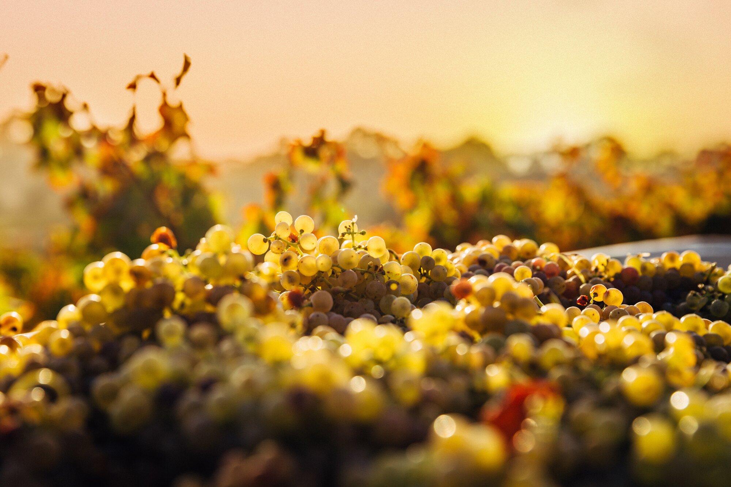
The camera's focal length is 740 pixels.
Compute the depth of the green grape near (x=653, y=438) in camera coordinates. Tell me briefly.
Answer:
Maybe 23.9 cm.
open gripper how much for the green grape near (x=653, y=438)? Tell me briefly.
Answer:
Probably around 1.4 cm.
